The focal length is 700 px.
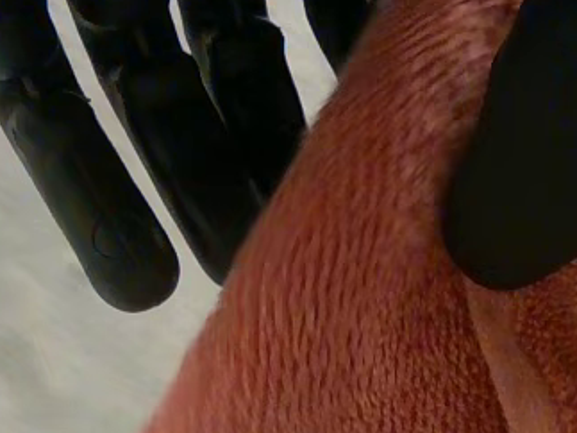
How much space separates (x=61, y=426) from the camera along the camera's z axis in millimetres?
545

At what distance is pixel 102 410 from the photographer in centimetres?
56.5

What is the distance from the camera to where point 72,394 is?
0.554 meters

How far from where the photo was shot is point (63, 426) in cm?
54.6

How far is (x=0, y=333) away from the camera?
20.91 inches

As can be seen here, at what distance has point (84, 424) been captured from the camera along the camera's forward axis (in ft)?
1.824

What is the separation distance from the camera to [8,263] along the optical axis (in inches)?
21.32

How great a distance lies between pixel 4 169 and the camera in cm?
55.1

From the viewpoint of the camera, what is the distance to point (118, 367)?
1.897 feet
